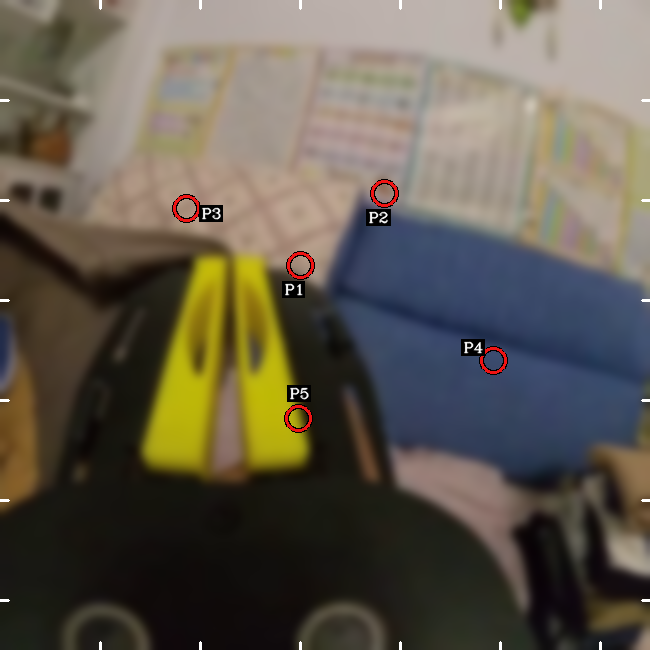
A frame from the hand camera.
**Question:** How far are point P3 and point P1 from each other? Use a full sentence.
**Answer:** Going straight from point P3 to point P1 covers 40.6 cm.

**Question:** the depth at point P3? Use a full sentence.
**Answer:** From the viewpoint of this photo, point P3 is 89.4 cm away.

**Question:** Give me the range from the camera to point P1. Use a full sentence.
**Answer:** The scene depth at point P1 is 83.5 cm.

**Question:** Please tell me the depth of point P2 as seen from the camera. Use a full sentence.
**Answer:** Point P2 appears at a camera distance of 113.3 cm.

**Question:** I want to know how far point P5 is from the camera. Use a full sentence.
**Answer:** Point P5 has a depth from the camera of 7.2 cm.

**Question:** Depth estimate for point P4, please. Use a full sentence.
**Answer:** From the viewpoint of this photo, point P4 is 76.7 cm away.

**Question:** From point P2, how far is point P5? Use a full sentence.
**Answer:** Going straight from point P2 to point P5 covers 118.6 cm.

